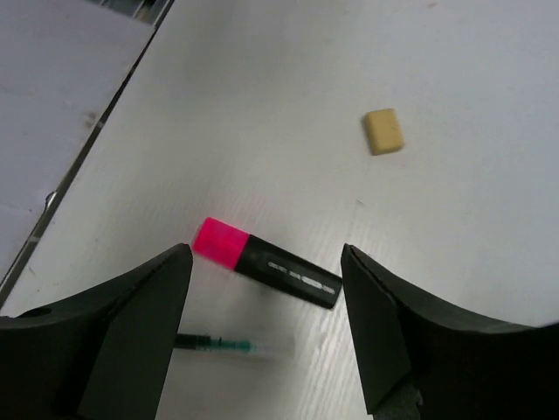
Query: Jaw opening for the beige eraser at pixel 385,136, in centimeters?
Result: About 2.5 cm across.
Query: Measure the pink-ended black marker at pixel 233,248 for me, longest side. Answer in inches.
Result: My estimate is 4.0 in.
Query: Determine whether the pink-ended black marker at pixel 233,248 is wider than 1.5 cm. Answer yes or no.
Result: yes
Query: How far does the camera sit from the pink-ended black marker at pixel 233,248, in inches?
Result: The pink-ended black marker at pixel 233,248 sits about 9.0 in away.
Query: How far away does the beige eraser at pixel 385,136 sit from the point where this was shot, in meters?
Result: Looks like 0.260 m.
